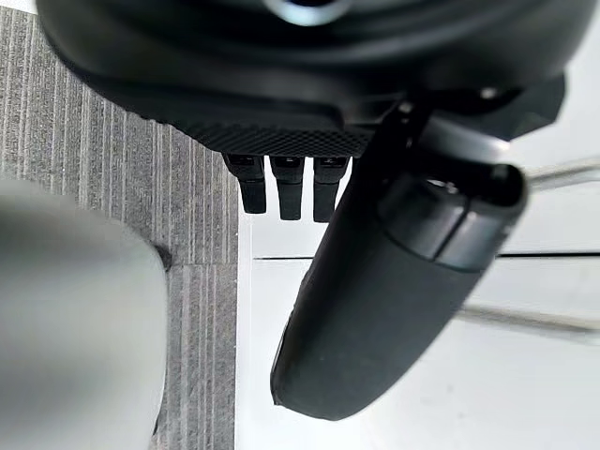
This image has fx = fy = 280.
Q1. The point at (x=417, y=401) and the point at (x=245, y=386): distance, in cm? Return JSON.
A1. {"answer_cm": 41.1}

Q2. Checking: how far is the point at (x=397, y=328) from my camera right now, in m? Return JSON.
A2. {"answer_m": 0.048}

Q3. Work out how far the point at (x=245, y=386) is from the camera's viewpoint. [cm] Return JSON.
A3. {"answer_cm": 52.8}

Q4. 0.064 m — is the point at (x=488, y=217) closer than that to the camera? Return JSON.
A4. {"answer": true}

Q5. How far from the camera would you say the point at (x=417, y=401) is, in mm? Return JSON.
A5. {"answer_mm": 211}

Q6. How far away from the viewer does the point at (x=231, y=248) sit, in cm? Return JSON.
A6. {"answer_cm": 60.7}

